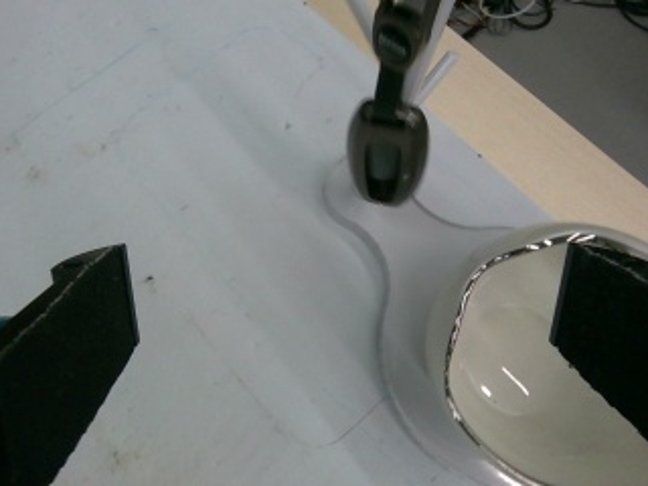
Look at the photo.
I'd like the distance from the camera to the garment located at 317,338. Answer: I don't see the garment anywhere in the frame.
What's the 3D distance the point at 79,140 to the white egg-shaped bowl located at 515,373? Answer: Measured in 3D, the distance from the point at 79,140 to the white egg-shaped bowl located at 515,373 is 35.4 cm.
